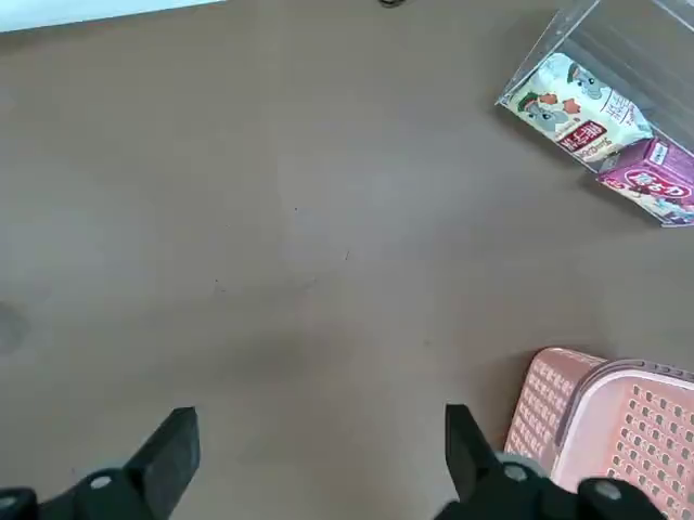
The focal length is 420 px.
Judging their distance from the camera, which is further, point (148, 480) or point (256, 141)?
point (256, 141)

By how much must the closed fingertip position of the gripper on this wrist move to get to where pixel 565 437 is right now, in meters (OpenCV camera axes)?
(0.259, 0.148, 0.326)

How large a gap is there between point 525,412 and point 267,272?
0.422 metres

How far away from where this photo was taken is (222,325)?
61.9 cm

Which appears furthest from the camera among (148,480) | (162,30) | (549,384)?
(162,30)

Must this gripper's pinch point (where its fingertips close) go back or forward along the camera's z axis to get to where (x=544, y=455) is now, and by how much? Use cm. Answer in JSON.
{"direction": "forward", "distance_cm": 36.1}

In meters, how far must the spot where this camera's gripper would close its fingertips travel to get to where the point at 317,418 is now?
0.511

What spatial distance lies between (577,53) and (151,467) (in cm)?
58.6

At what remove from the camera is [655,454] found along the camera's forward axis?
22.37 inches

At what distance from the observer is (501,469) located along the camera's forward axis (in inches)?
3.95

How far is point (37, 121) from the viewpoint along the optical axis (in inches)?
23.31

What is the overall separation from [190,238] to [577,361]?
0.551 m

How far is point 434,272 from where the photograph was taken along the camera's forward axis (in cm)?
62.0

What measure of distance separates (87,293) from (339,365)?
386 mm

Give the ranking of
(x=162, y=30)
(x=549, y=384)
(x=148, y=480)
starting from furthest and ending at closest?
(x=162, y=30)
(x=549, y=384)
(x=148, y=480)

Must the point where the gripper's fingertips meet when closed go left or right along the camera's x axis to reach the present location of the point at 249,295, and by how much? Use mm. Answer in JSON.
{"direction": "left", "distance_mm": 136}

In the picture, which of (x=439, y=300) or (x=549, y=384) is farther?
(x=439, y=300)

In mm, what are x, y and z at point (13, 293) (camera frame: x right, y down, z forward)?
(-489, 46, 608)

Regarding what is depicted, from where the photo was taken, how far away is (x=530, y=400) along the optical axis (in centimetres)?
59.1

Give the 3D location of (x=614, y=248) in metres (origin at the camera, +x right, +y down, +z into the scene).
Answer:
(0.398, -0.020, 0.624)

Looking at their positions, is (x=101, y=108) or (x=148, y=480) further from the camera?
(x=101, y=108)

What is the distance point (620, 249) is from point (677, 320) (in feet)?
0.465

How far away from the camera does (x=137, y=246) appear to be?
608 millimetres

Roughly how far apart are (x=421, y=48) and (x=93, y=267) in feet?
1.871

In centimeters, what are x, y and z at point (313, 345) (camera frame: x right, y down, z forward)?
(-5.1, 12.4, 62.4)

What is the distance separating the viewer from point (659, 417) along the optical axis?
572 mm

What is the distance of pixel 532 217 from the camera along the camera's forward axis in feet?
2.028
